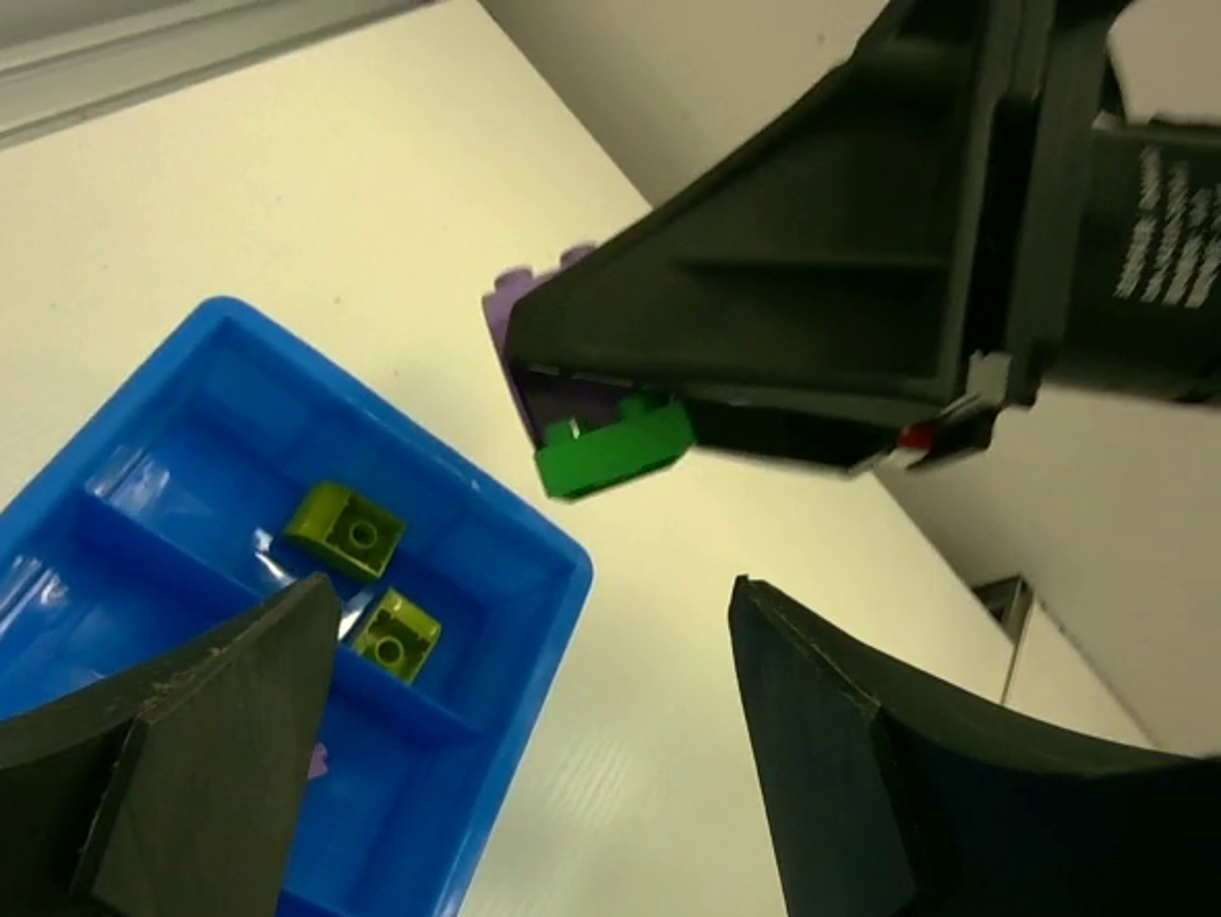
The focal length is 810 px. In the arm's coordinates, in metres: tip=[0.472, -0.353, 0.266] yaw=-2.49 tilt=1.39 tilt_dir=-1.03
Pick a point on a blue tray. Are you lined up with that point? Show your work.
Blue tray: at (137, 543)
Where the gripper would land if it went straight down: (251, 782)
Offset right in the image ≈ -0.064 m
Offset up in the image ≈ 0.076 m
Image right, in the arm's axes = (cos(yaw), sin(yaw)) = (cos(-2.49), sin(-2.49)) = (-0.795, -0.606)
Image up, in the arm's axes = (-sin(yaw), cos(yaw)) = (0.606, -0.795)
Move = offset right · image right + offset up · image up = -0.064 · (-0.795, -0.606) + 0.076 · (0.606, -0.795) = (0.097, -0.022) m
Target = tip + move = (0.472, -0.353) + (0.097, -0.022) = (0.569, -0.375) m
Length of the move = √(0.097² + (-0.022)²) = 0.099 m
Lined up (within 0.02 m)? 0.099 ≥ 0.02, so no
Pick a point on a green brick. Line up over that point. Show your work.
Green brick: at (348, 533)
Where the gripper would land if it went straight down: (251, 782)
Offset right in the image ≈ 0.021 m
Offset up in the image ≈ 0.108 m
Image right, in the arm's axes = (cos(yaw), sin(yaw)) = (cos(-2.49), sin(-2.49)) = (-0.795, -0.606)
Image up, in the arm's axes = (-sin(yaw), cos(yaw)) = (0.606, -0.795)
Move = offset right · image right + offset up · image up = 0.021 · (-0.795, -0.606) + 0.108 · (0.606, -0.795) = (0.049, -0.099) m
Target = tip + move = (0.472, -0.353) + (0.049, -0.099) = (0.521, -0.452) m
Length of the move = √(0.049² + (-0.099)²) = 0.110 m
Already lined up (within 0.02 m)? 0.110 ≥ 0.02, so no
